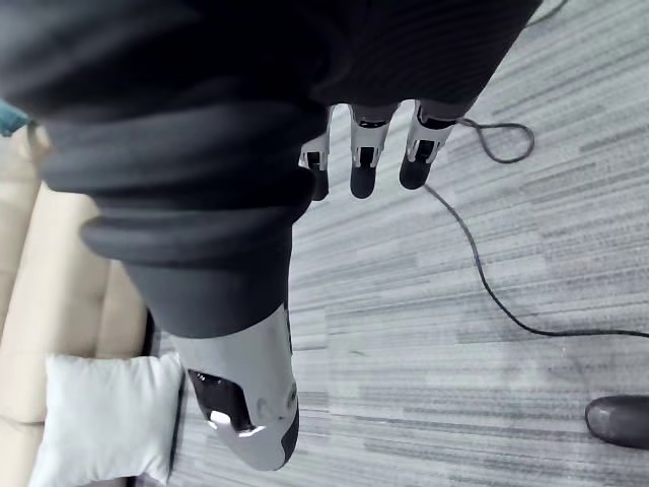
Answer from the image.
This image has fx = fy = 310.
Please report the distance between the lens and the spot at column 451, row 429. Report lengths in inches.
Answer:
24.0 inches
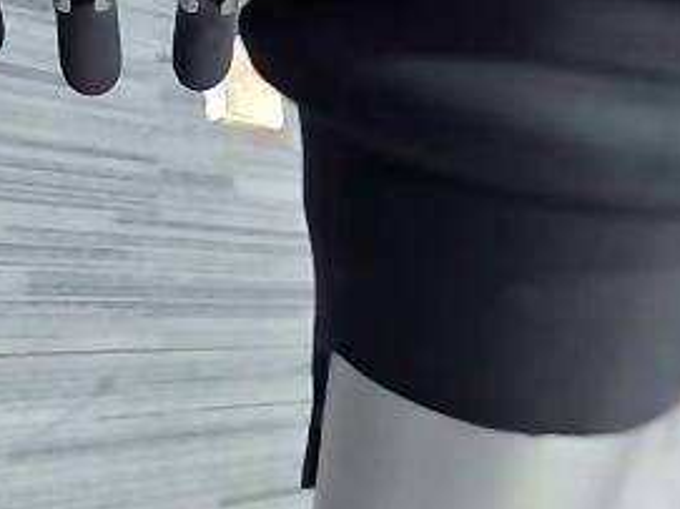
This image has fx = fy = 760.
Please report the distance between the lens and the spot at column 626, row 417. Report lengths in inches.
Answer:
3.0 inches
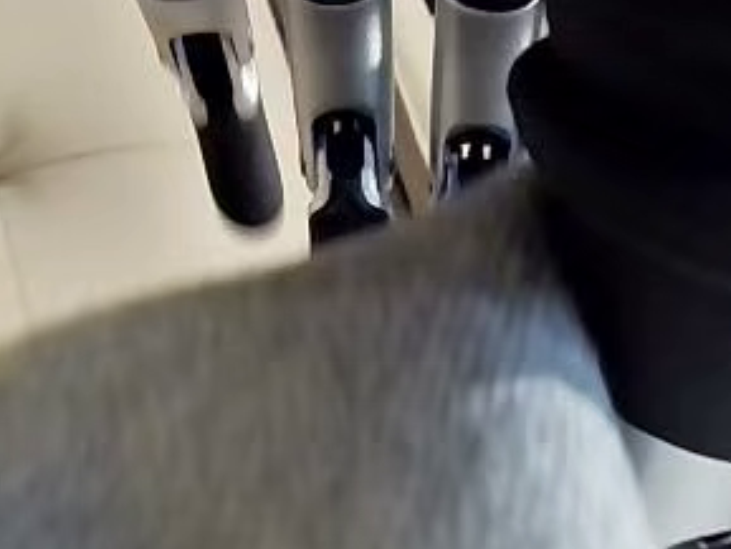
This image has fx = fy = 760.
Please report the distance between the lens and the spot at column 34, row 393. Report lengths in inches.
Answer:
3.3 inches
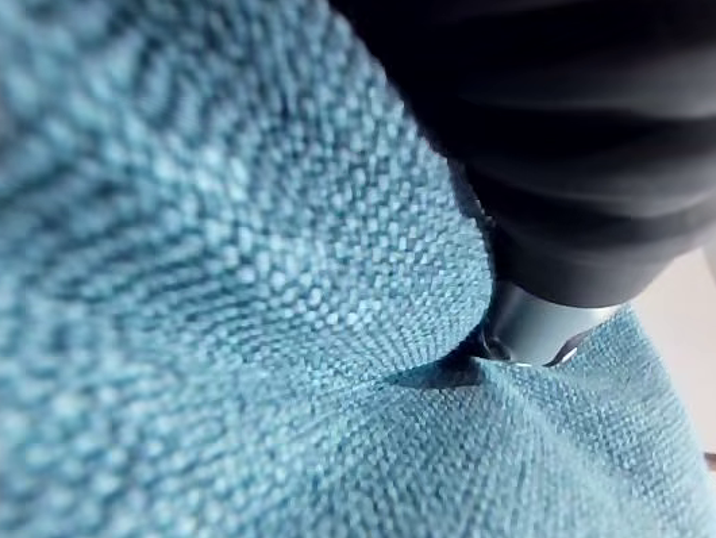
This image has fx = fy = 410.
Please report the distance between the lens and the spot at column 539, row 196. Report lengths in inches.
Answer:
2.9 inches
